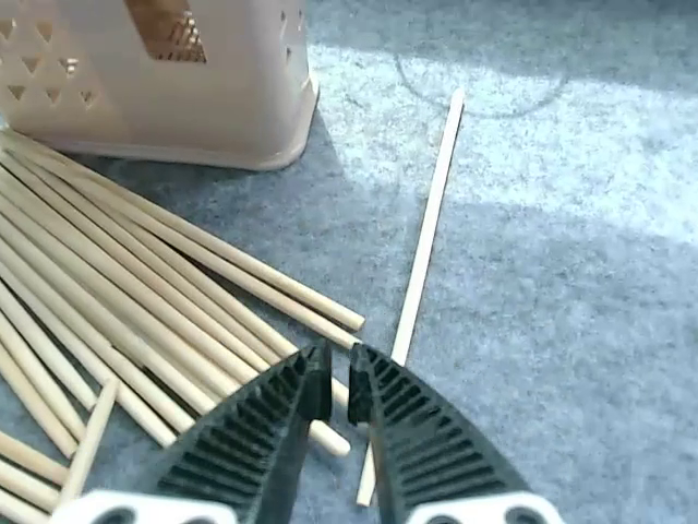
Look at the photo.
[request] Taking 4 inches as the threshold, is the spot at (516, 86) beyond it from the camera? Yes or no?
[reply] Yes
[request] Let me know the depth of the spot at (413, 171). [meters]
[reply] 0.226 meters
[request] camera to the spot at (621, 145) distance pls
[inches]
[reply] 9.2 inches
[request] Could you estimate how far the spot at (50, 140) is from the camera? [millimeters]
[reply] 227 millimeters
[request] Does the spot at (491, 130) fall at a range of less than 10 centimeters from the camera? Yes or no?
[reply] No
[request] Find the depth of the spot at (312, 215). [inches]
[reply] 8.4 inches
